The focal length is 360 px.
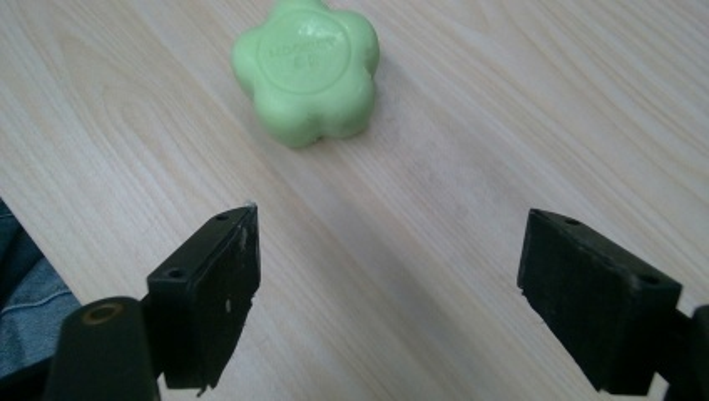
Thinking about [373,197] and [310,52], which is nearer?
[310,52]

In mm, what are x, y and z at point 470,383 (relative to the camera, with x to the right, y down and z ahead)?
(52, 81, 160)

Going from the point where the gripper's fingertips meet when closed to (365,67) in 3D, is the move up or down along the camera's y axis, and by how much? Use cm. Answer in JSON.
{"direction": "up", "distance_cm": 6.2}

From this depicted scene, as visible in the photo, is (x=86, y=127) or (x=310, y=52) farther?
(x=86, y=127)

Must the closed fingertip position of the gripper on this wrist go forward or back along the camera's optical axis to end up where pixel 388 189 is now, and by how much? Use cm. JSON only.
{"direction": "forward", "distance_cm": 6.2}

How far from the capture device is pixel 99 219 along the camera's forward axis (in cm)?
17.0

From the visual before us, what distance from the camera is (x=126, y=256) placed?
16.7 centimetres

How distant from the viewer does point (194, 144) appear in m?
0.18

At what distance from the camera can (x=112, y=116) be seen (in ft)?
0.59

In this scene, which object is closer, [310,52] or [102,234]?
[310,52]

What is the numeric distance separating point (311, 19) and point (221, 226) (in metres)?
0.11

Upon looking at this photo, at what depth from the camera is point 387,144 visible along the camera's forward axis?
0.18 meters

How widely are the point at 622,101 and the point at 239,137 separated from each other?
0.639 feet

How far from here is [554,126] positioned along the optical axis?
0.596 ft

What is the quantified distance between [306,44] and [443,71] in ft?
0.25

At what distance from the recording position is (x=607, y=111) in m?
0.18

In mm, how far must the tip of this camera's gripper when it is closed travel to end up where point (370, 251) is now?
59

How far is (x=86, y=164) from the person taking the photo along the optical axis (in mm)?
174

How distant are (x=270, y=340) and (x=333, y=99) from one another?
0.11 m

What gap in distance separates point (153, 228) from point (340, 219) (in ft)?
0.29

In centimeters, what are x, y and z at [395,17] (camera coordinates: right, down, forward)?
(2.2, -9.6, 19.1)

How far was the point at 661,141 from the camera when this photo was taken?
0.595ft

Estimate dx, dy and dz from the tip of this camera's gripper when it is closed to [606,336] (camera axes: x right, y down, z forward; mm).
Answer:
(39, 20, -44)

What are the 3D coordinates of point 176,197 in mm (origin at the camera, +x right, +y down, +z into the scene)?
(-84, -1, 172)

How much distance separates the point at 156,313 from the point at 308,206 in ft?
0.36
